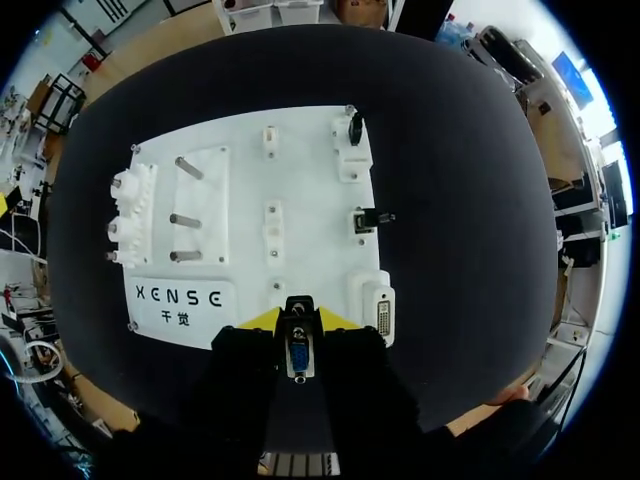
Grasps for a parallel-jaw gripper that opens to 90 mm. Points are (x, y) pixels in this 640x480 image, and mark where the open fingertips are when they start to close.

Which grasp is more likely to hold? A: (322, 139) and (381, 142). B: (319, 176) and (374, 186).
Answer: A

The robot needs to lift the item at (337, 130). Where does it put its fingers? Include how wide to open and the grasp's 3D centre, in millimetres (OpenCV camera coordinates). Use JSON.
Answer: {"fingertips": [[324, 146], [379, 135]], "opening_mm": 54, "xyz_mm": [40, -83, 173]}

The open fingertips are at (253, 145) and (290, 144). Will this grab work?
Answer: Yes

